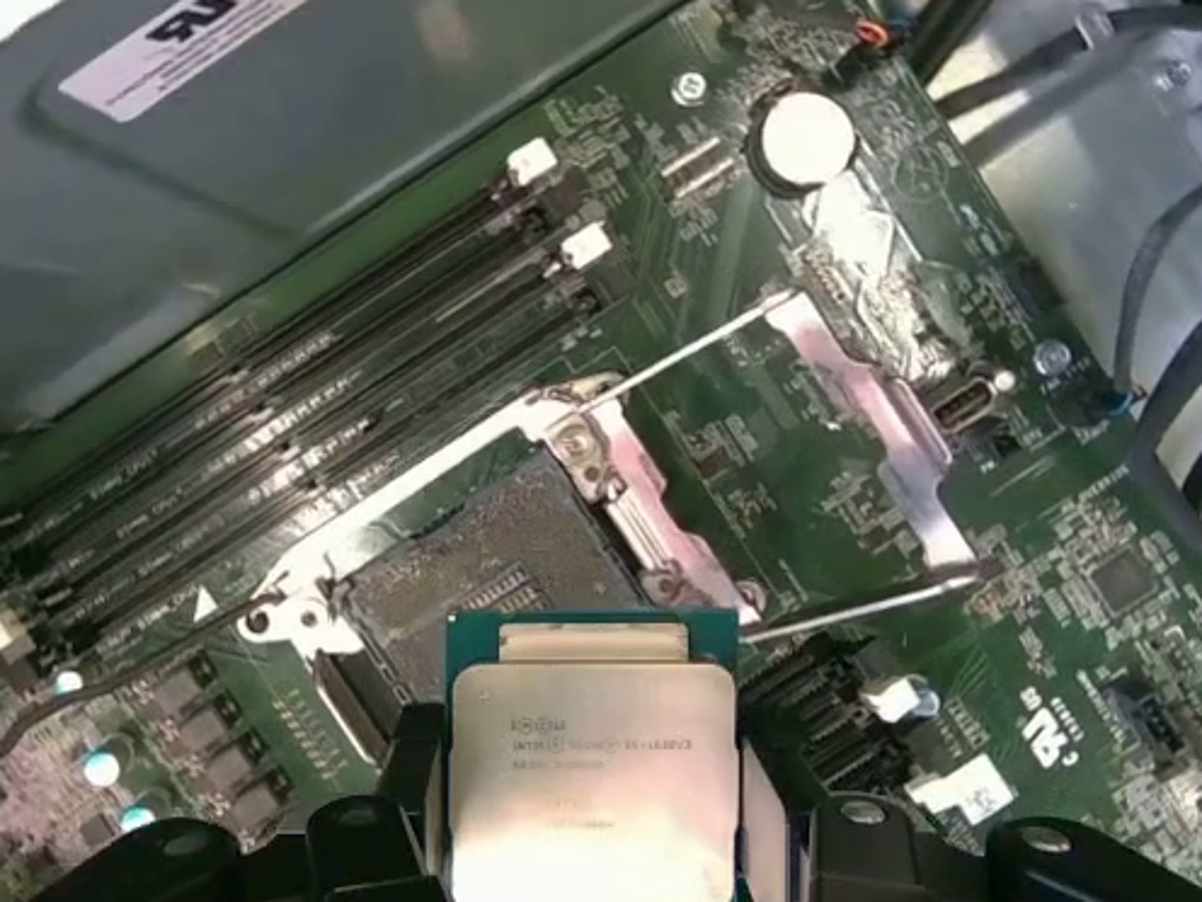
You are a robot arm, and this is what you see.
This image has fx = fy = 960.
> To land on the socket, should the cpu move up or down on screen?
up
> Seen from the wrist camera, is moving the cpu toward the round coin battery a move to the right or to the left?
right
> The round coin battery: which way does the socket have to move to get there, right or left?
right
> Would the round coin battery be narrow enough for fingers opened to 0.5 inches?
no
